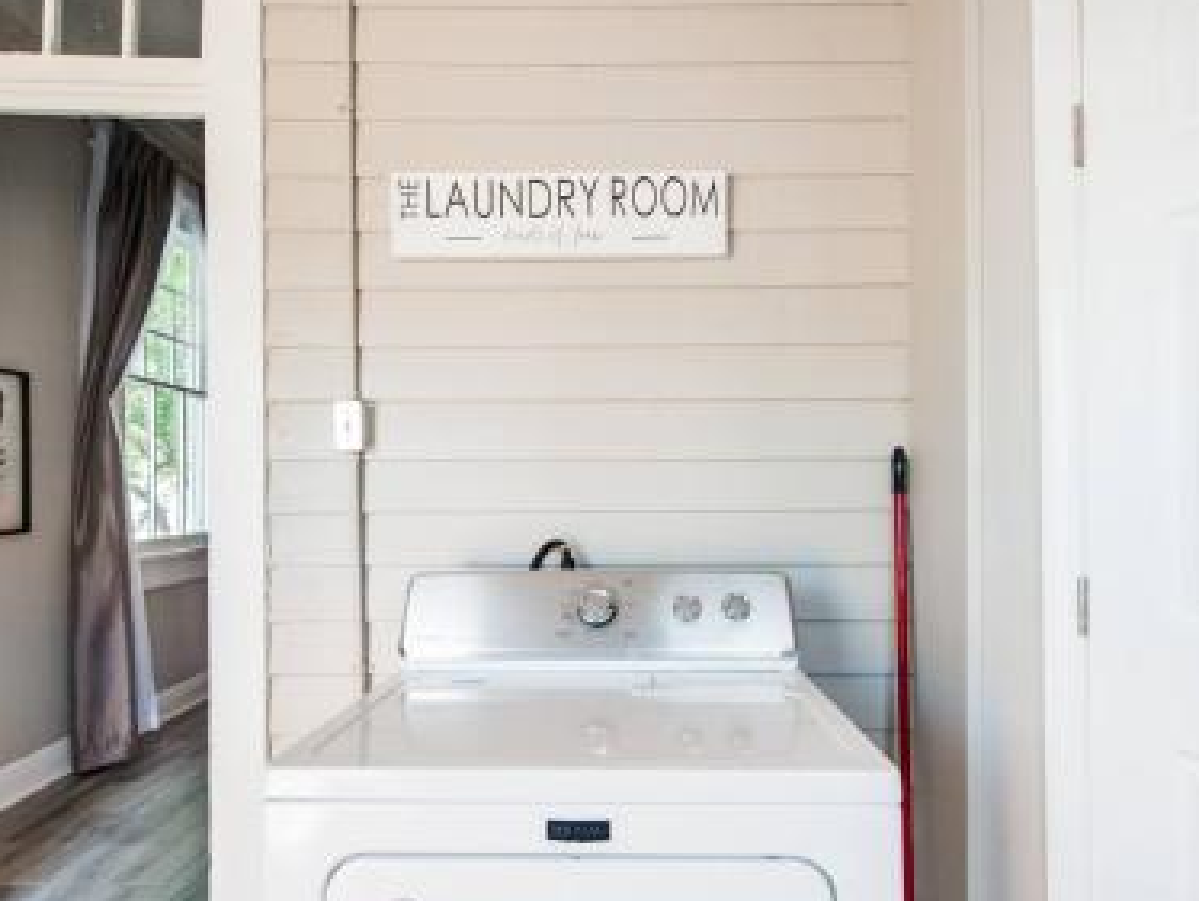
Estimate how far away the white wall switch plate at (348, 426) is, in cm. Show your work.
Edges: (350, 399), (350, 453)
Actual size ≈ 12.0 cm
Size in pixels = 453 - 399 = 54 px
Focal length ≈ 930 px
Depth = focal length × actual size / size in pixels = 930 × 12.0 / 54 = 206.7 cm
